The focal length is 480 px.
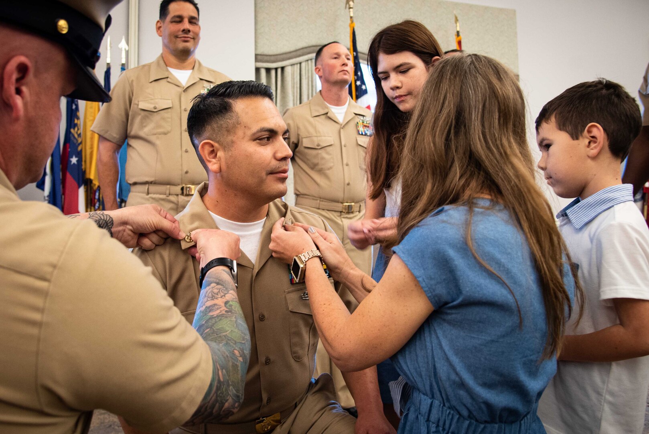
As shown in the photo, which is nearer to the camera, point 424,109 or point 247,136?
point 424,109

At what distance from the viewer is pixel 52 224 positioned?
2.32 ft

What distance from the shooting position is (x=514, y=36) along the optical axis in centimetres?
657

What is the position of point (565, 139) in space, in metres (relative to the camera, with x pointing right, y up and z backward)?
(0.73, 0.24, -1.47)

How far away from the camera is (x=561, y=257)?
1119 millimetres

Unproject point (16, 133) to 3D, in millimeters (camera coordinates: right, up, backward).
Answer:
(-490, 132, -770)

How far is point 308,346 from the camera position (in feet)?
5.29

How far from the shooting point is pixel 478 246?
983mm

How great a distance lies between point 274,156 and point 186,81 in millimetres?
1719

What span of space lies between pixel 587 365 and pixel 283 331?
2.94 ft

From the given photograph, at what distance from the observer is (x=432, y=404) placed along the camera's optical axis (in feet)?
3.55

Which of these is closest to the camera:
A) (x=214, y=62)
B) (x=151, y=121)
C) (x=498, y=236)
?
(x=498, y=236)

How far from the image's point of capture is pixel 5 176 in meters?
0.76

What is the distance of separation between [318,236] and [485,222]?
2.00 feet

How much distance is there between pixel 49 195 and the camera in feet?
14.2

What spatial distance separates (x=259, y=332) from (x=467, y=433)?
0.71 meters

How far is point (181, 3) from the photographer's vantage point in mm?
3094

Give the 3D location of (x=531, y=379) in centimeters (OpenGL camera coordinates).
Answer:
(45, -35, -106)

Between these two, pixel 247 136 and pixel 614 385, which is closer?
pixel 614 385

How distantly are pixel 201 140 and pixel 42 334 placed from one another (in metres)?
1.21

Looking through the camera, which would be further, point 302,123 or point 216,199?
point 302,123

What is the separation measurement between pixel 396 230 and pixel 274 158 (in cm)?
50

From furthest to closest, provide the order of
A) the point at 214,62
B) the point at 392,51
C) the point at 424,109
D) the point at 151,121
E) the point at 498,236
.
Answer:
the point at 214,62, the point at 151,121, the point at 392,51, the point at 424,109, the point at 498,236
